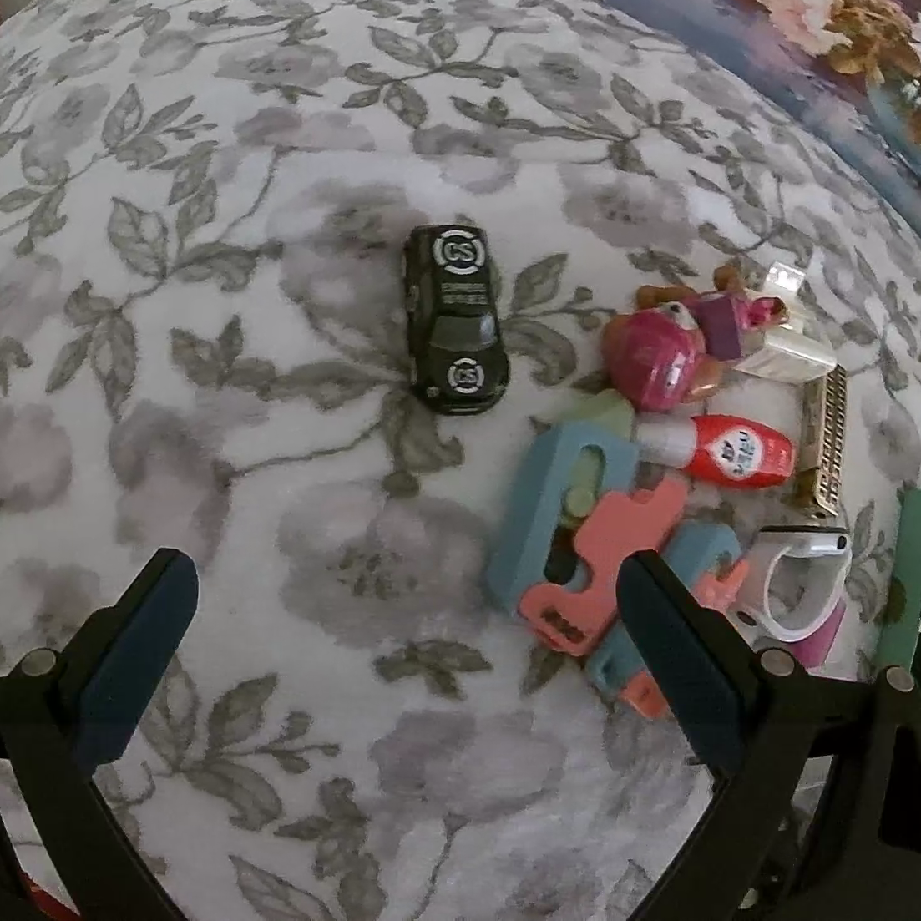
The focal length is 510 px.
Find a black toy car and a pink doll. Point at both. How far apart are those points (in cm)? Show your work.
Black toy car: at (455, 320), depth ≈ 16.8 cm
Pink doll: at (652, 356), depth ≈ 16.0 cm
Difference across the image ≈ 6.8 cm
Depth difference = 16.8 − 16.0 = 0.8 cm
Distance = √(difference across the image² + depth difference²) = √(6.8² + 0.8²) = 6.8 cm
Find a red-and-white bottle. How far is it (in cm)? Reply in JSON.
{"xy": [736, 458], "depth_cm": 16.5}
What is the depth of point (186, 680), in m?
0.144
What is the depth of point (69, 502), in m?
0.158
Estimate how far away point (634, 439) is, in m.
0.171
